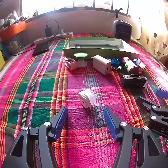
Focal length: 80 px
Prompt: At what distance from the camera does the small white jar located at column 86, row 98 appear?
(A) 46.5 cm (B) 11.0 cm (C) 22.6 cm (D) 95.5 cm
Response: B

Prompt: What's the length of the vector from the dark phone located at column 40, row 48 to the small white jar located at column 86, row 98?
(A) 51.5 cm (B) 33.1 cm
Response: B

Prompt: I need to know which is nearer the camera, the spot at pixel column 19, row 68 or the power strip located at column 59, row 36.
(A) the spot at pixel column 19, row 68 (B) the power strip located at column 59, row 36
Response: A

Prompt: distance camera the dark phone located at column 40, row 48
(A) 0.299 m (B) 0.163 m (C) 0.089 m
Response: A

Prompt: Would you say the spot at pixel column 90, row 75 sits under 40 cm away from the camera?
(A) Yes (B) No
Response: A

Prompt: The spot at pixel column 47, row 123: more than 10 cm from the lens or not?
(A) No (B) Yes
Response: A

